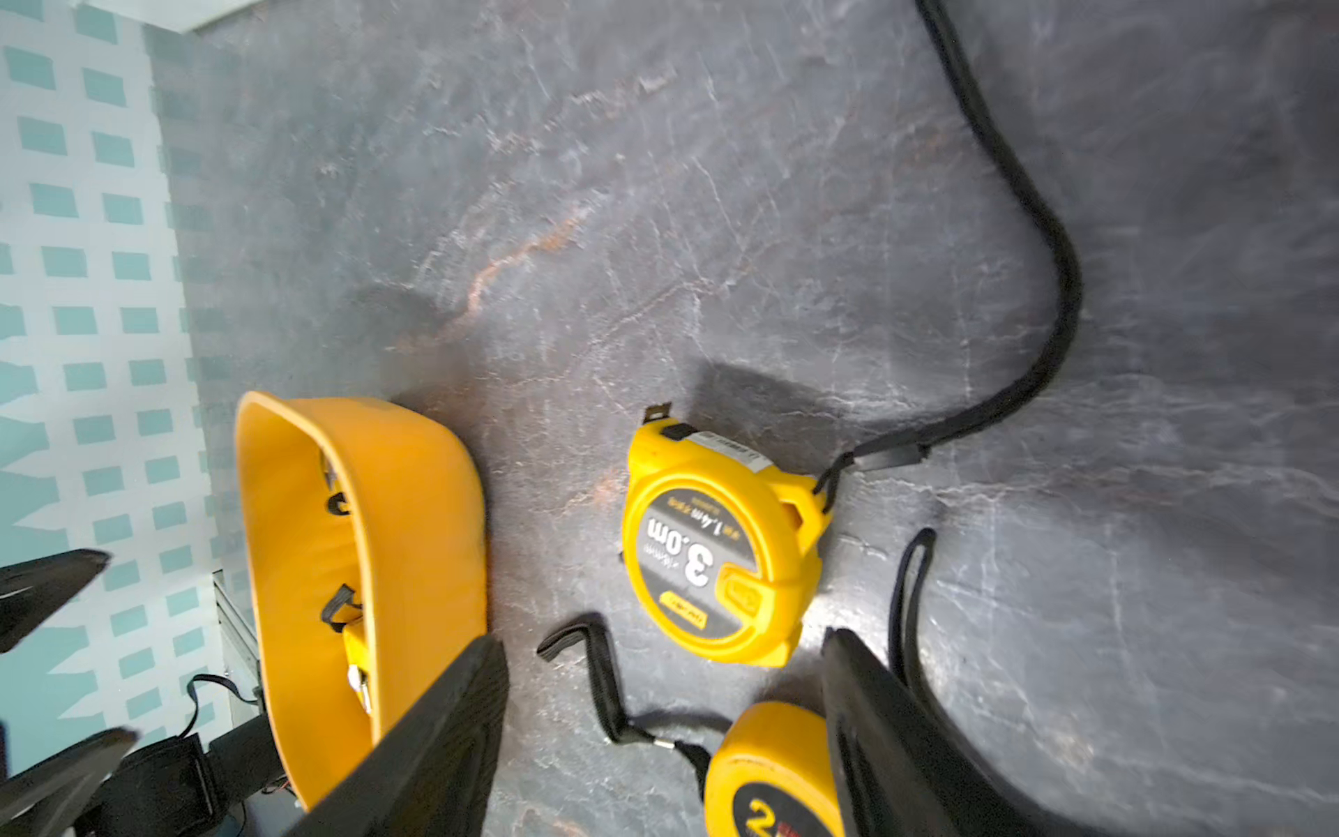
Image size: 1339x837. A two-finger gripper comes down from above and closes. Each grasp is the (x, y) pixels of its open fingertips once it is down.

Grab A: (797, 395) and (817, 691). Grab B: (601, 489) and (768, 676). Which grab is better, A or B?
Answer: A

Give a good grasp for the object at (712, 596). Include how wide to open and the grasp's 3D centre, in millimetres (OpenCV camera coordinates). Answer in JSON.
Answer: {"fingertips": [[653, 394], [853, 594]], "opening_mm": 85, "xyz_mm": [27, 24, 151]}

